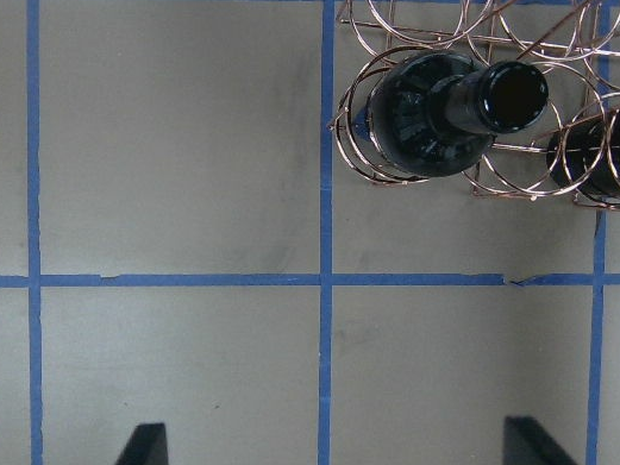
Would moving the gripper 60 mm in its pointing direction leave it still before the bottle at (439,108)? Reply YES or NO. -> YES
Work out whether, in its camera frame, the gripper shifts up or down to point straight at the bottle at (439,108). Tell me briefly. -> Should be up.
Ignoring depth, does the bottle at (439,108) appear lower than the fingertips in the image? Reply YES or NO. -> NO.
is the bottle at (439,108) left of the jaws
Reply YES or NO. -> NO
